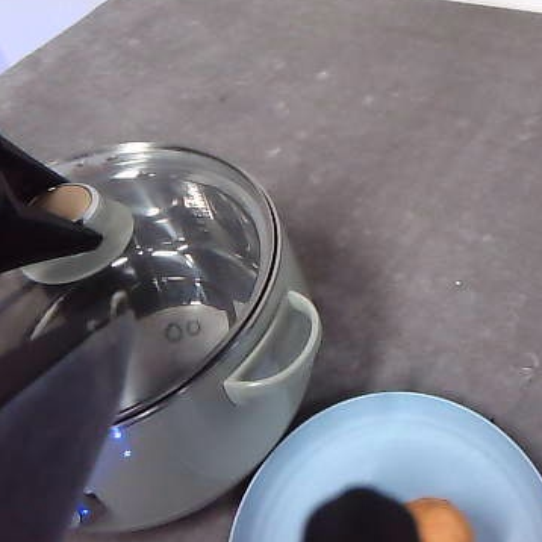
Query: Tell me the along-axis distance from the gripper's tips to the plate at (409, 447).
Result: Around 251 millimetres forward.
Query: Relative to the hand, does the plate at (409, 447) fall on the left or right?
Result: Going by the photo, right.
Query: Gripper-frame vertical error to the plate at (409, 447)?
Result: It's 263 millimetres down in the gripper's frame.
